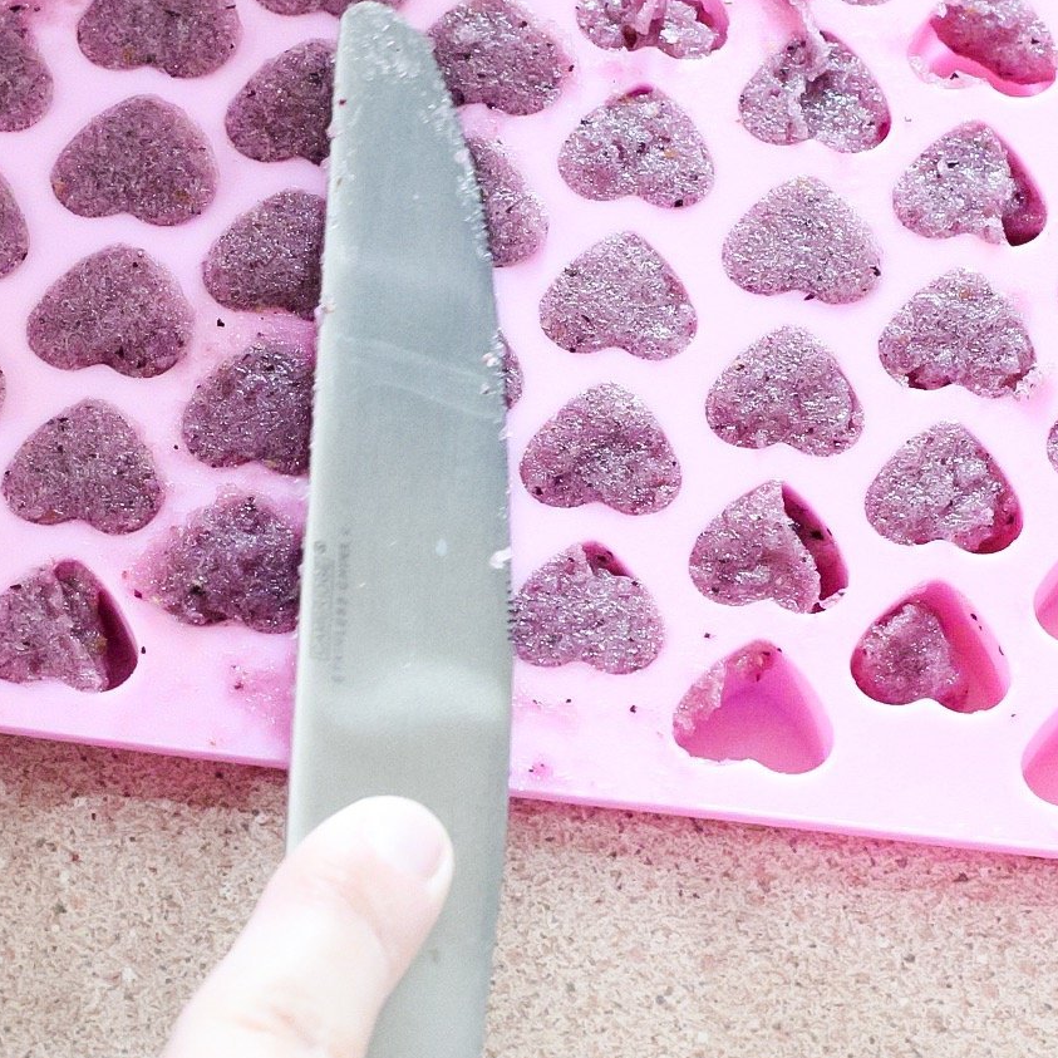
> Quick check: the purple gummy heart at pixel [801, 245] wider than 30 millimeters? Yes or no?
No.
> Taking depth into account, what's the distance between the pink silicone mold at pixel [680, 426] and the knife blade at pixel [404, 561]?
Approximately 39 millimeters.
